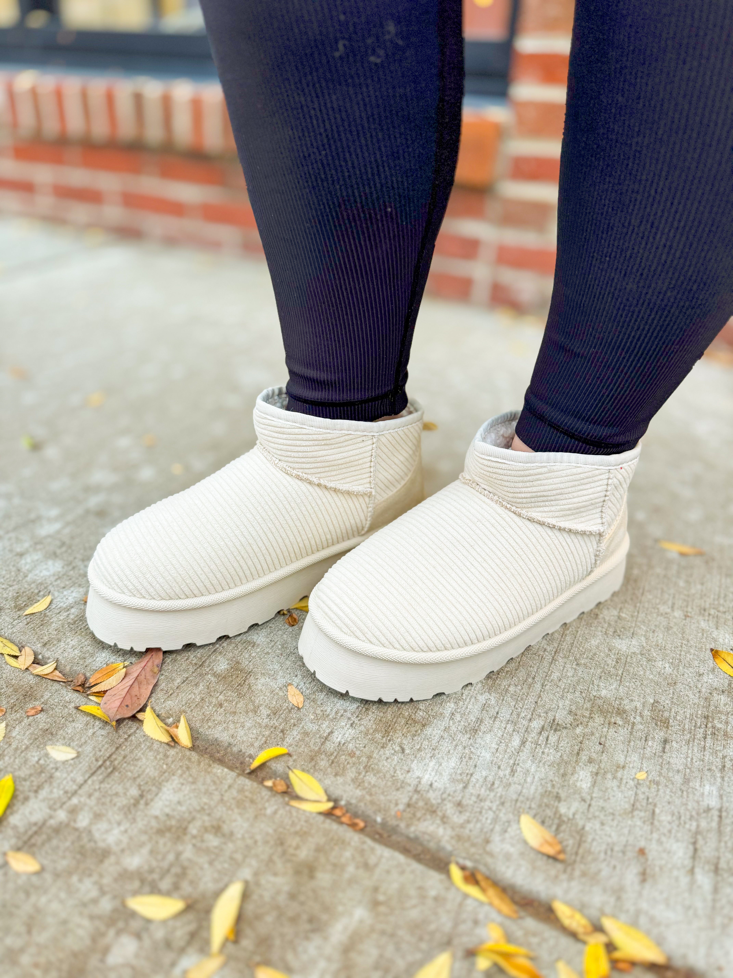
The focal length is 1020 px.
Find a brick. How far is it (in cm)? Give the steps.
Position in the image: (152, 203)
Edge pixels: (122, 198), (185, 210)
Apparent size = √((185 - 122)² + (210 - 198)²) = 64 px
Real size ≈ 19.0 cm
Depth = focal length · real size / apparent size = 1020 · 19.0 / 64 = 302.8 cm
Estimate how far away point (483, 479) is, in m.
1.231
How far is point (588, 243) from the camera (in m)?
1.096
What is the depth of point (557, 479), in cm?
117.6
